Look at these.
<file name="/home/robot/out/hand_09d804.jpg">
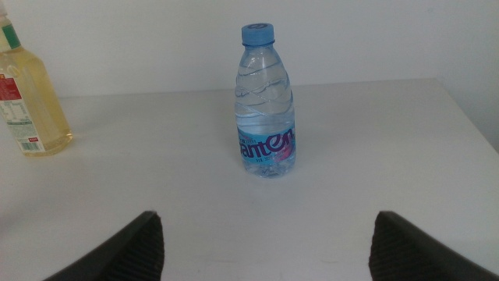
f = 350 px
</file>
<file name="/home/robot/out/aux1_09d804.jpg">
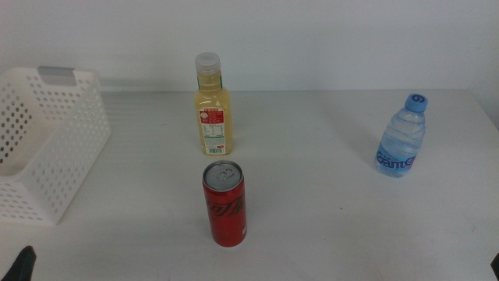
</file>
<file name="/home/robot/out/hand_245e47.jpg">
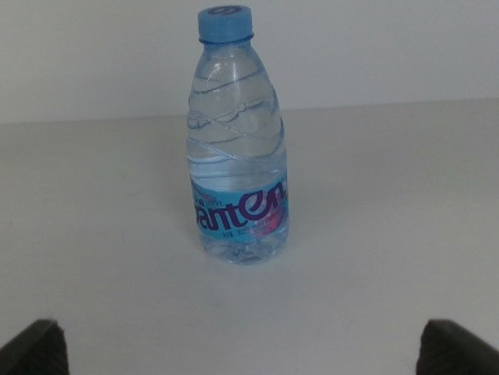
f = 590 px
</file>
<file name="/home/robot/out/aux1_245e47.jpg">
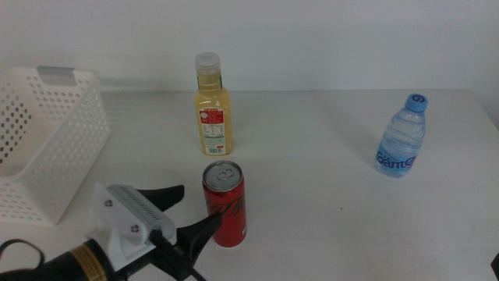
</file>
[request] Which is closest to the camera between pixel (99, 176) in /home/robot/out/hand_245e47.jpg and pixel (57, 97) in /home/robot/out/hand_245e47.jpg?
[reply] Pixel (99, 176) in /home/robot/out/hand_245e47.jpg
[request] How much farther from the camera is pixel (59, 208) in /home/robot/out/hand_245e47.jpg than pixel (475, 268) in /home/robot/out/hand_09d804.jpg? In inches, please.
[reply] 16.4 inches
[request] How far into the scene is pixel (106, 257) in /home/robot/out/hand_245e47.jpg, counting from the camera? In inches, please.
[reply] Approximately 17.0 inches
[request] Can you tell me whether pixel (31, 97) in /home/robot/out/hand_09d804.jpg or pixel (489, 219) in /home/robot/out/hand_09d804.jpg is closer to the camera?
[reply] Pixel (489, 219) in /home/robot/out/hand_09d804.jpg
